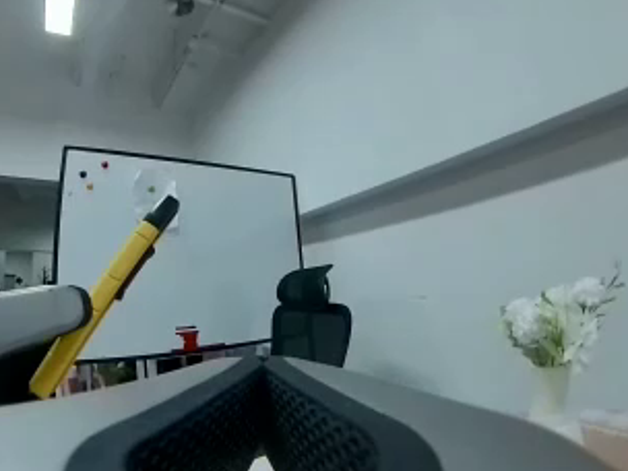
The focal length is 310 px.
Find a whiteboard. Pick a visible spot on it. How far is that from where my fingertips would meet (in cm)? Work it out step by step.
Where the fingertips would meet: pixel (251, 358), depth ≈ 10.7 cm
Whiteboard: pixel (222, 257), depth ≈ 144.9 cm
Forward = object depth - fingertip depth = 144.9 - 10.7 = 134.2 cm
Right of the fingertips ≈ -22.3 cm
Down from the fingertips ≈ 16.1 cm
Total distance = sqrt(forward^2 + right^2 + down^2) = sqrt(134.2^2 + (-22.3)^2 + 16.1^2) = 137.0 cm
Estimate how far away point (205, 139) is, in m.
3.111
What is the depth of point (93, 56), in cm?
254.1
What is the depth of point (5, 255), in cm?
550.6
